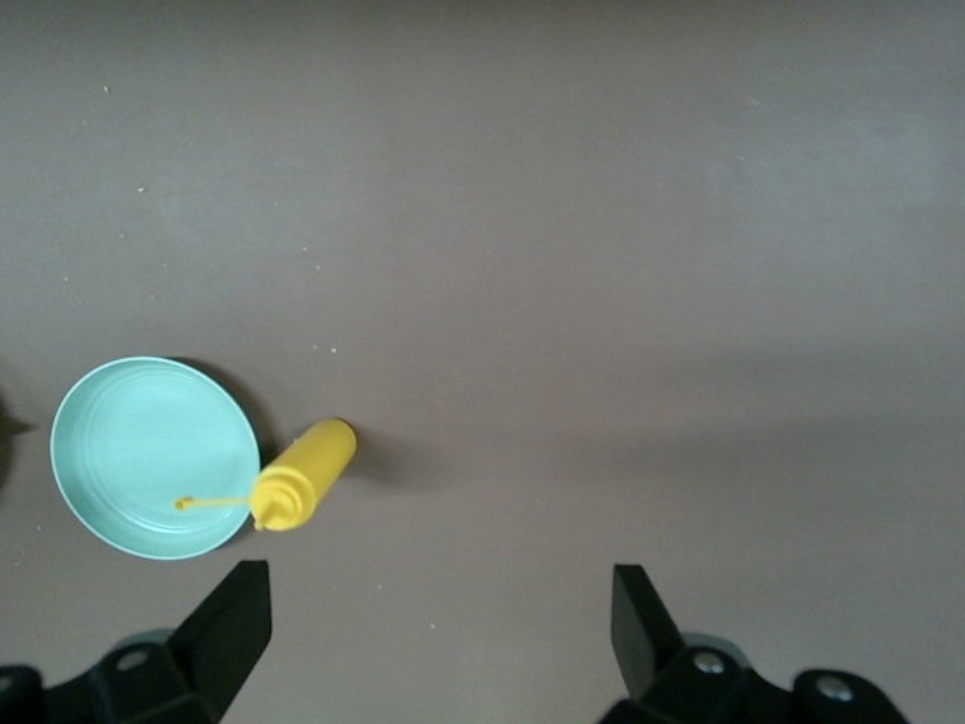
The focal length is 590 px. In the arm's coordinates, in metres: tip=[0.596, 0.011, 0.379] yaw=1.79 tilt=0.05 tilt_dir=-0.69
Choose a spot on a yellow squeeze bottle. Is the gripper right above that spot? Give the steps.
Yellow squeeze bottle: at (299, 475)
Where the gripper would land: (487, 368)
Offset right in the image: about -0.132 m
Offset up in the image: about -0.057 m
Image right, in the arm's axes = (cos(yaw), sin(yaw)) = (cos(1.79), sin(1.79)) = (-0.217, 0.976)
Image up, in the arm's axes = (-sin(yaw), cos(yaw)) = (-0.976, -0.217)
Move = offset right * image right + offset up * image up = -0.132 * (-0.217, 0.976) + (-0.057) * (-0.976, -0.217) = (0.084, -0.116) m
New position = tip + move = (0.596, 0.011) + (0.084, -0.116) = (0.680, -0.105) m
Distance to move = sqrt(0.084^2 + (-0.116)^2) = 0.143 m
Lined up (within 0.02 m)? 0.143 >= 0.02, so no
